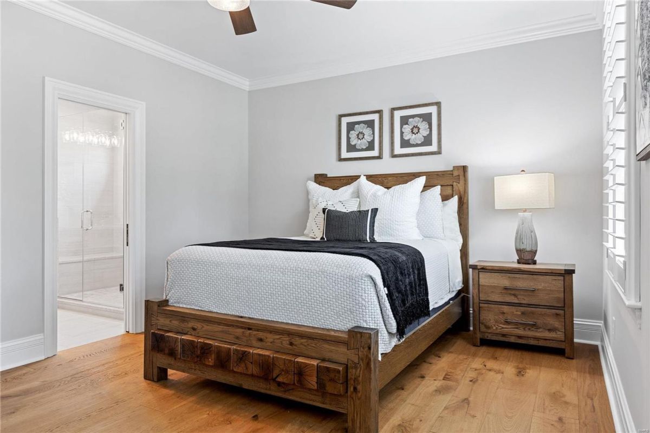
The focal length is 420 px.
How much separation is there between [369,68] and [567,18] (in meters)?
1.75

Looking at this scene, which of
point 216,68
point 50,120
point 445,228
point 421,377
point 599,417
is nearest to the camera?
point 599,417

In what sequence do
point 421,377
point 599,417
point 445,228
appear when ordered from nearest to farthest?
point 599,417, point 421,377, point 445,228

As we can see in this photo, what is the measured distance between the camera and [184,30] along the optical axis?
3.59 meters

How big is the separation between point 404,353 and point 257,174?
3.17 meters

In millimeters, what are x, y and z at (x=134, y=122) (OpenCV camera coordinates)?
(-1667, -823, 3684)

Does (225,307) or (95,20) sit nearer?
(225,307)

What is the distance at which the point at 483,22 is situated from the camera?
3.45m

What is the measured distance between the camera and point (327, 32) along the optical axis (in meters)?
3.63

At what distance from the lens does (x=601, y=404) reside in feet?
7.26

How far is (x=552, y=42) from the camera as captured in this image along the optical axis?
348 cm

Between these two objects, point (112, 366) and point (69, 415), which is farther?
point (112, 366)

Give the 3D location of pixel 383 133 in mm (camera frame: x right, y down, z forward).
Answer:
(589, -831, 4230)

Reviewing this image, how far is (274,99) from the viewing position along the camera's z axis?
16.0 ft

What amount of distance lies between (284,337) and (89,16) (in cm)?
294

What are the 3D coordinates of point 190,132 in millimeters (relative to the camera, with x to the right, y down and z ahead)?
(-1357, -847, 4254)

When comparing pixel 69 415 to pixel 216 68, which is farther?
pixel 216 68

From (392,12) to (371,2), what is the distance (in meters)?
0.23

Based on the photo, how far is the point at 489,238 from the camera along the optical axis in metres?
3.68

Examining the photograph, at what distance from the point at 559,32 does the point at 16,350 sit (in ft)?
15.4

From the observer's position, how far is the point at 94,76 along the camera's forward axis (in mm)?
3387

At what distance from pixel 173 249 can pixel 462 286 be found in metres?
2.71

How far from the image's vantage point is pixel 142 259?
3742 mm
